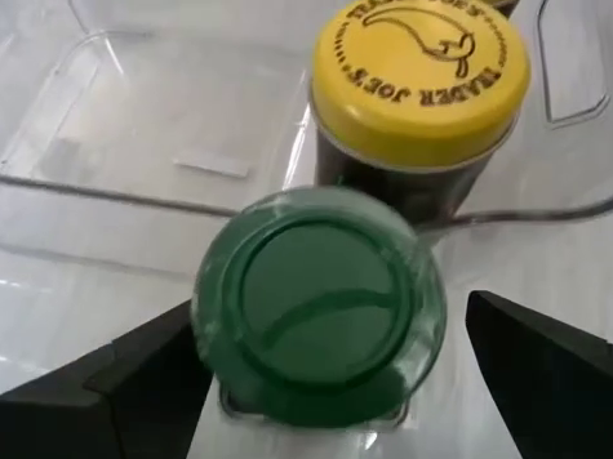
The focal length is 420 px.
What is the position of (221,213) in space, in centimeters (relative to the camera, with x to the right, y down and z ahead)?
(-4.1, -0.8, 20.4)

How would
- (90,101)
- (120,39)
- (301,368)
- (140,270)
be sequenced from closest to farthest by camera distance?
(301,368) → (140,270) → (90,101) → (120,39)

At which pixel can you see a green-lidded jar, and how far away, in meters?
(318,306), 0.072 meters

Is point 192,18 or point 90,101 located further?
point 192,18

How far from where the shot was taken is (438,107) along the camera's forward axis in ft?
0.277

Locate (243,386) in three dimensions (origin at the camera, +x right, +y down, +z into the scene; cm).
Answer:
(-1.1, 2.6, 7.0)

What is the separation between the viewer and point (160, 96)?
0.780 ft

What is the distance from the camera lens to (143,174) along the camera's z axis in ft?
0.703

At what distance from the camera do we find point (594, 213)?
8.03 inches

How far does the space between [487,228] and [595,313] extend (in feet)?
0.192

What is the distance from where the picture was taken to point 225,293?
2.92 inches

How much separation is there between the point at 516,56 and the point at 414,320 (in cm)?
6.4

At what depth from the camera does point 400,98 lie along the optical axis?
0.086 m

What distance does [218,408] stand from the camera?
165 millimetres

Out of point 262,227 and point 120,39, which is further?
point 120,39

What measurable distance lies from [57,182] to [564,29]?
312mm

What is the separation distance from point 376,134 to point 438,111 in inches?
0.51

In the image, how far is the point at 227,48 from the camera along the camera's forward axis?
255 mm
